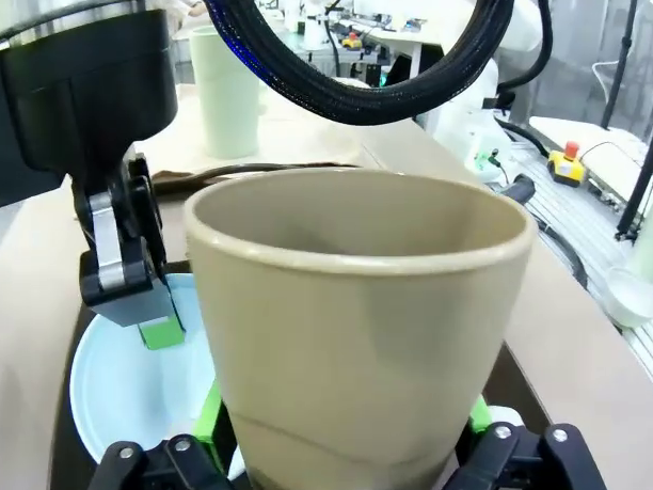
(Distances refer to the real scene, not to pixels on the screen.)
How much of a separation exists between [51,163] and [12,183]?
0.078 ft

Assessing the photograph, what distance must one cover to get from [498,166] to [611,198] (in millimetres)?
347

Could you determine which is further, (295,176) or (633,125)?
(633,125)

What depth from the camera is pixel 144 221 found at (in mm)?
162

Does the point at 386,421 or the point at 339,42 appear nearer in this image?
the point at 386,421

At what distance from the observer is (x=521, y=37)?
23.26 inches

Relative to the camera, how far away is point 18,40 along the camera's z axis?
0.090 m

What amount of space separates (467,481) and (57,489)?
0.667ft

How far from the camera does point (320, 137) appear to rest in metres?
0.509

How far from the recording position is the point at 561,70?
2.631 meters

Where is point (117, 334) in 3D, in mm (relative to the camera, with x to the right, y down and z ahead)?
(-117, 50, 193)

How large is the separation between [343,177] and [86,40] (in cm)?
10.2

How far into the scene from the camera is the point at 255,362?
6.9 cm

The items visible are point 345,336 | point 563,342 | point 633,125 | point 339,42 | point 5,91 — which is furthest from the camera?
point 633,125

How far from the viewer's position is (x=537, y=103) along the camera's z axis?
2981mm

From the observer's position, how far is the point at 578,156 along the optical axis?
2.697ft

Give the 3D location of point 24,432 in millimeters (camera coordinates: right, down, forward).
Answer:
(-200, 123, 177)

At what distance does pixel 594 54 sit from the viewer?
227.4cm

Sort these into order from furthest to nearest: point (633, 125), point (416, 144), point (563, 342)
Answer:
1. point (633, 125)
2. point (416, 144)
3. point (563, 342)

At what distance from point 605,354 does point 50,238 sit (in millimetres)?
541

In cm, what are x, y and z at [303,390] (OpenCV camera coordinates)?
(-0.4, 2.7, 6.8)

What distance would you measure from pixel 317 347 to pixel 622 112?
157.25 inches

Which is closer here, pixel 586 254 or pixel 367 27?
pixel 586 254
